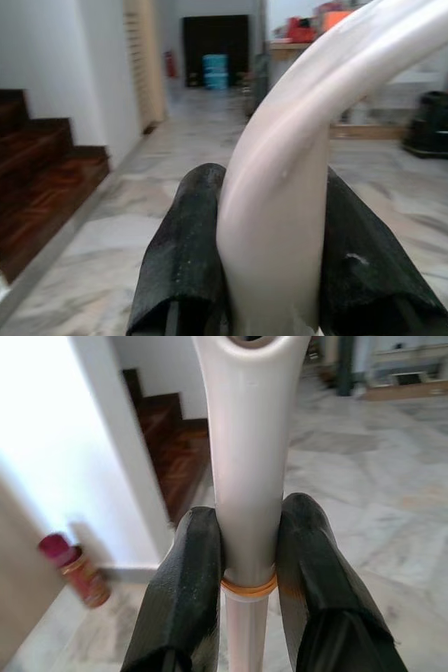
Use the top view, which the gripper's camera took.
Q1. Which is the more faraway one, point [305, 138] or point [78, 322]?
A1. Point [78, 322].

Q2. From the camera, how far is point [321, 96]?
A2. 6.5 centimetres.

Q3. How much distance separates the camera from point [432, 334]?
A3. 6.5 centimetres.

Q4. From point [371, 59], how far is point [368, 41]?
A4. 0.4 centimetres.

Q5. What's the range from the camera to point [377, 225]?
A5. 6.6 centimetres.

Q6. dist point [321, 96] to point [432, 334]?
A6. 5.5 centimetres.

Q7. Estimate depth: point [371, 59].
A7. 6.2 centimetres.

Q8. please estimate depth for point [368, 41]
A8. 6.3 centimetres.

